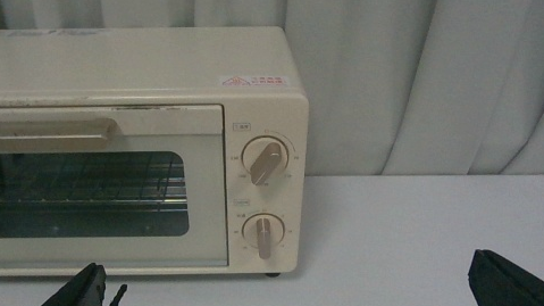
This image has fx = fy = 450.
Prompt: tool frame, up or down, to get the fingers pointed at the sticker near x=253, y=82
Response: down

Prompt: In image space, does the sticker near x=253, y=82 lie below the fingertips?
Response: no

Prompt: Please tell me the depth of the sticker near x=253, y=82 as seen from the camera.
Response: 349 millimetres

